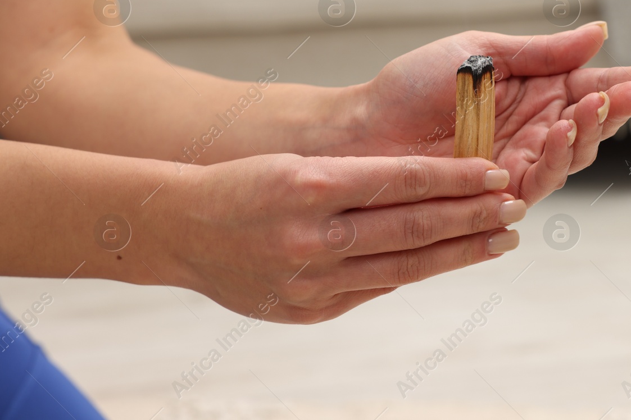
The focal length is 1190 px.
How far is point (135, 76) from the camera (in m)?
0.706
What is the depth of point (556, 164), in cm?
59.2
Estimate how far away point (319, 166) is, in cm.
53.4
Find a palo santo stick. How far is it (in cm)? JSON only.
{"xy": [475, 108], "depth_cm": 57.6}
